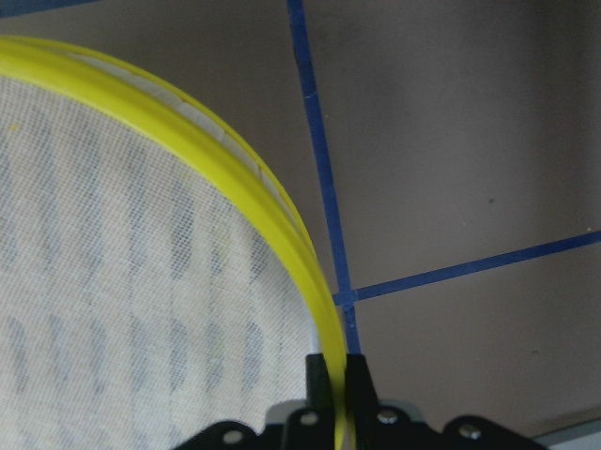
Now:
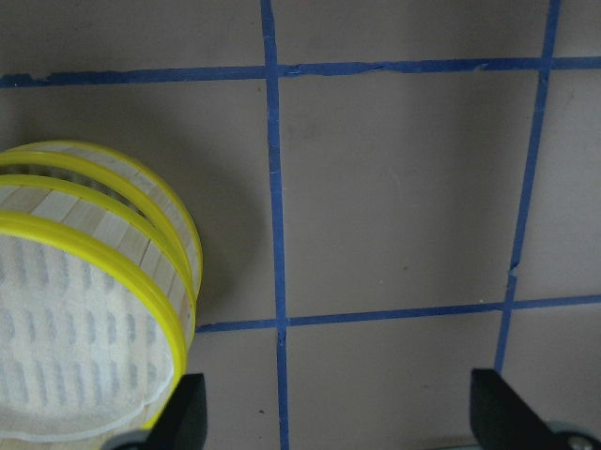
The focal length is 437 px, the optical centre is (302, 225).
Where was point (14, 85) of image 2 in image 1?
out of view
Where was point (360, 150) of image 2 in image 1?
[415, 48]
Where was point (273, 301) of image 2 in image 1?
[332, 271]
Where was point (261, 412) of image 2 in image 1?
hidden
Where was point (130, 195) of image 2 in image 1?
hidden
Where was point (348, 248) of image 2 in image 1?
[418, 185]
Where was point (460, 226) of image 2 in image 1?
[554, 132]
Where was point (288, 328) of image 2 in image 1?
[356, 303]
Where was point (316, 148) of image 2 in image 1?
[359, 54]
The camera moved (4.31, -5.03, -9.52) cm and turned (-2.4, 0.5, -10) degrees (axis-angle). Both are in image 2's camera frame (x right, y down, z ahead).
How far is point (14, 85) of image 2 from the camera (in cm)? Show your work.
In image 1: out of view, so can't triangulate
Estimated depth: about 34.4 cm
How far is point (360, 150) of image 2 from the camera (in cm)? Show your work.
In image 1: (415, 48)
Lens distortion: small
Without the rotation = (415, 48) rotated by (2.4, -0.5, 10) degrees = (444, 49)
Parallax in y = 49 - 150 = -101 px
Pixels from centre = 49 - 225 = -176 px
Depth = (focal length * move down - pixels from centre * move ahead) / parallax = (437 * (-5.03) - (-176) * (-9.52)) / (-101) = (-2198.11 - 1675.52) / (-101) = -3873.63 / (-101) = 38.4 cm
